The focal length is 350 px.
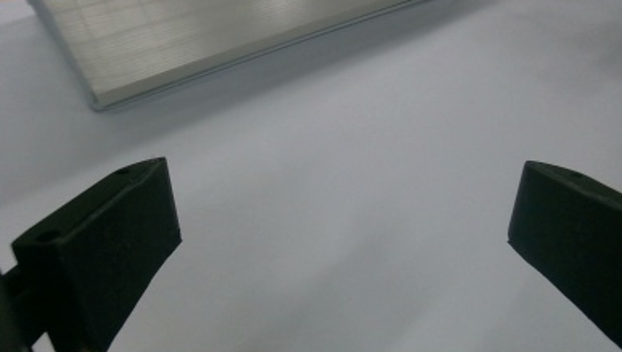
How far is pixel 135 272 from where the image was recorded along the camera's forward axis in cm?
7.5

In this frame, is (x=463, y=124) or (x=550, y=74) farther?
(x=550, y=74)

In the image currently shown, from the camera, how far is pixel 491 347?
0.484 ft

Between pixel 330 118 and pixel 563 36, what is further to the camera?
pixel 563 36

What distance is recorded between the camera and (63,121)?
0.732ft

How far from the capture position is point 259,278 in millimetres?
163

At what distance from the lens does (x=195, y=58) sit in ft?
0.82

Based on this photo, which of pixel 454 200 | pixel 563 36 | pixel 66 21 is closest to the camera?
pixel 454 200

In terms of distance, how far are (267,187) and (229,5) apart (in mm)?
193

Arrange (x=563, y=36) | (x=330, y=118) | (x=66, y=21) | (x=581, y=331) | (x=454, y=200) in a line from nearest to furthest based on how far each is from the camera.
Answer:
(x=581, y=331) → (x=454, y=200) → (x=330, y=118) → (x=66, y=21) → (x=563, y=36)

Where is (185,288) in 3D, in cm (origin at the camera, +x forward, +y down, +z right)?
(15.9, 5.1, -5.7)

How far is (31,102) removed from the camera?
0.23 metres

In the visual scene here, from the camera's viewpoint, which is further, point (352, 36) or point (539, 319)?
point (352, 36)

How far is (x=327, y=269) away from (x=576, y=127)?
0.709 ft

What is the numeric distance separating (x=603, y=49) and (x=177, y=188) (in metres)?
0.39

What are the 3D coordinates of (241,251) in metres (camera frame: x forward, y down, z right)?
(0.172, 0.037, -0.034)

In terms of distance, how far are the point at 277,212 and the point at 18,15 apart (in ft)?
0.96

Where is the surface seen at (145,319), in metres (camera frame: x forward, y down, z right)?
(0.150, 0.061, -0.071)

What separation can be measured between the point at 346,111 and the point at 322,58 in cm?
6.6

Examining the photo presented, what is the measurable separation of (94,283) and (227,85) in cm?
21.0

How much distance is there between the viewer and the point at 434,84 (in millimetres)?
270

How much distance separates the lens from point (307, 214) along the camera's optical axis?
18.8 centimetres

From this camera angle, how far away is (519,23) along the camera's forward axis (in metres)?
0.34
